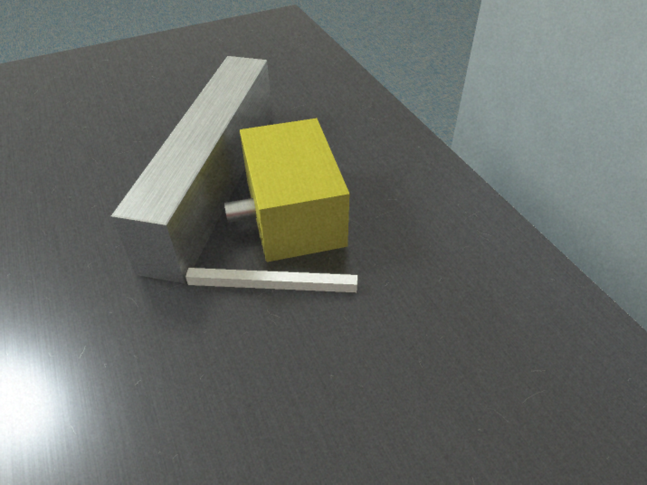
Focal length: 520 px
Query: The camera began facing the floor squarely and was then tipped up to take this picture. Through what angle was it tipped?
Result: About 43 degrees.
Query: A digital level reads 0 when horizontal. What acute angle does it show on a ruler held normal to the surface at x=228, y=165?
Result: About 0 degrees.
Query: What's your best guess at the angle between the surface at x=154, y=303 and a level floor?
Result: About 0 degrees.
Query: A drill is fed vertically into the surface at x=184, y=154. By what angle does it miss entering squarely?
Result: About 0 degrees.
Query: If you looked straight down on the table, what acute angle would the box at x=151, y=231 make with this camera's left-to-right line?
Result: About 77 degrees.
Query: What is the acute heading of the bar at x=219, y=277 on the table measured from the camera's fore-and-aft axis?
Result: About 86 degrees.
